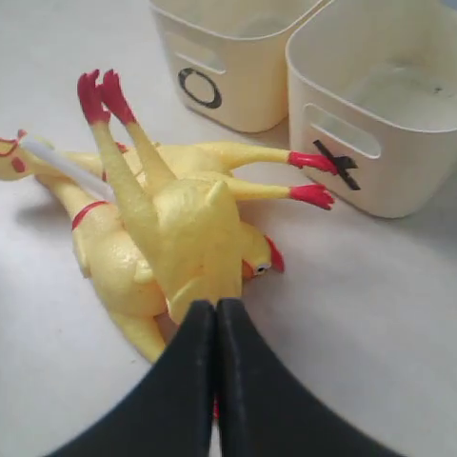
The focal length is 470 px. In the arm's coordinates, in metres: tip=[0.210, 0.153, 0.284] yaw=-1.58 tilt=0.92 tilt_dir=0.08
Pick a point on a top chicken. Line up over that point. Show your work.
Top chicken: at (188, 229)
Going straight down, the gripper lands at: (248, 449)
Error right in the image ≈ -0.035 m
Error up in the image ≈ 0.129 m
Image right, in the arm's axes = (cos(yaw), sin(yaw)) = (cos(-1.58), sin(-1.58)) = (-0.009, -1.000)
Image up, in the arm's axes = (-sin(yaw), cos(yaw)) = (1.000, -0.009)
Move = error right × image right + error up × image up = -0.035 × (-0.009, -1.000) + 0.129 × (1.000, -0.009) = (0.129, 0.034) m
Goal = tip + move = (0.210, 0.153) + (0.129, 0.034) = (0.339, 0.187) m
Length of the move = √(0.129² + 0.034²) = 0.133 m
Lined up before the move (within 0.02 m)? 0.133 ≥ 0.02, so no
